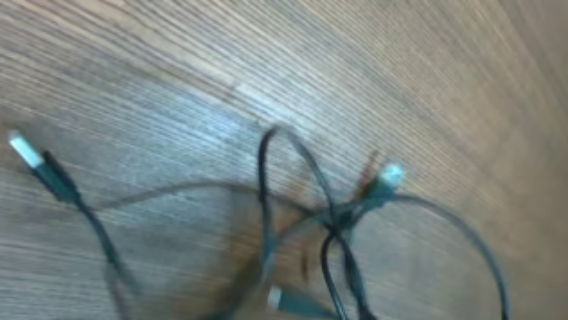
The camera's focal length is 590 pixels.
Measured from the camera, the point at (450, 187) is 431 mm away.
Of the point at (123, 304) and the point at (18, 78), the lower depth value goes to the point at (18, 78).
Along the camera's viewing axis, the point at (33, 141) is 222 mm out.
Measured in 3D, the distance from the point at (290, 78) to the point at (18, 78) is 124 mm.
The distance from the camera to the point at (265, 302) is 339 mm.
